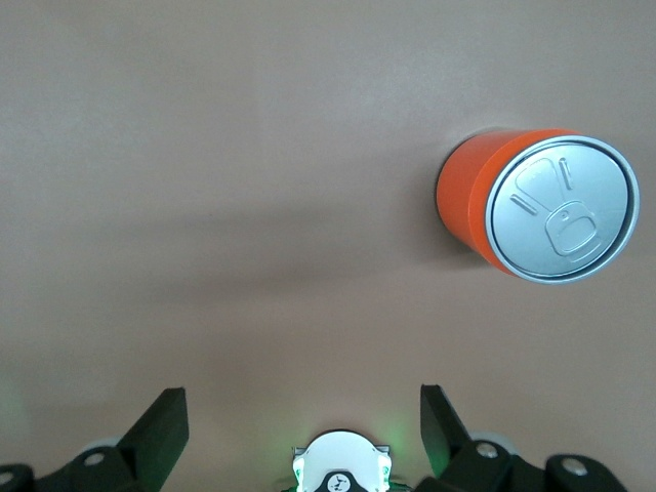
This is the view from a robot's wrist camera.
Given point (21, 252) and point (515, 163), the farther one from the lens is point (21, 252).
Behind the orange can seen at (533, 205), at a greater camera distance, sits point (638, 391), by 0.28 meters.
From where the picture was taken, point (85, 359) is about 0.72 meters away.
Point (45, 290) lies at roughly 0.68 meters from the camera.
